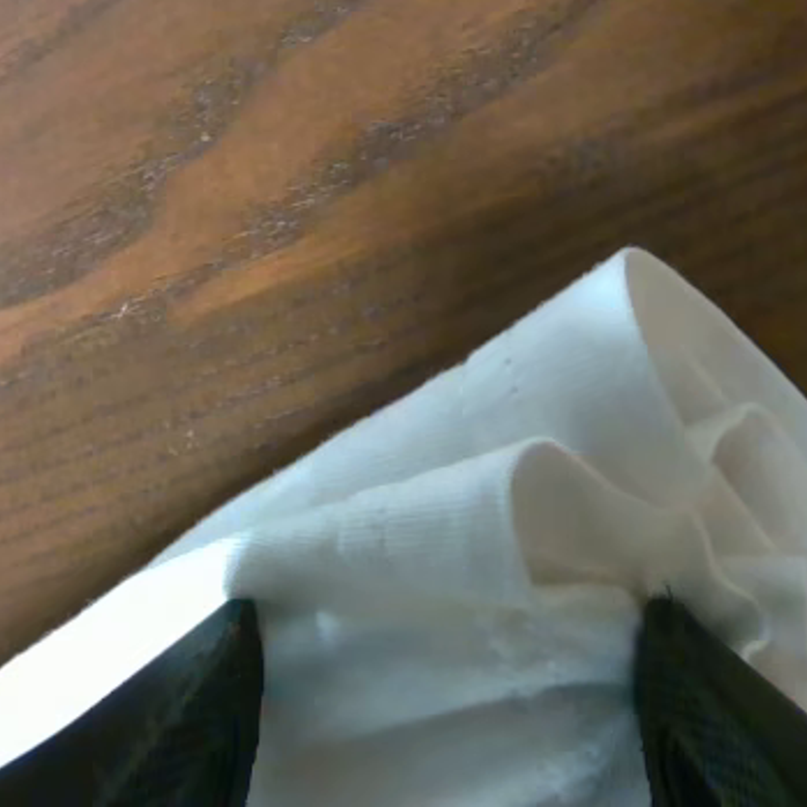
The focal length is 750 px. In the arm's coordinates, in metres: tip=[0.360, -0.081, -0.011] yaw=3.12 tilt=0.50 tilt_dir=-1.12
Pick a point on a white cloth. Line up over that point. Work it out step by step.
White cloth: pixel (609, 468)
Spot straight below the gripper: (457, 658)
Offset right in the image ≈ 0.018 m
Offset up in the image ≈ 0.024 m
Image right, in the arm's axes = (cos(yaw), sin(yaw)) = (cos(3.12), sin(3.12)) = (-1.000, 0.022)
Image up, in the arm's axes = (-sin(yaw), cos(yaw)) = (-0.022, -1.000)
Move = offset right * image right + offset up * image up = 0.018 * (-1.000, 0.022) + 0.024 * (-0.022, -1.000) = (-0.019, -0.024) m
Target = tip + move = (0.360, -0.081) + (-0.019, -0.024) = (0.341, -0.105) m
Distance to move = sqrt((-0.019)^2 + (-0.024)^2) = 0.031 m
Lined up to begin with (within 0.02 m)? 0.031 >= 0.02, so no
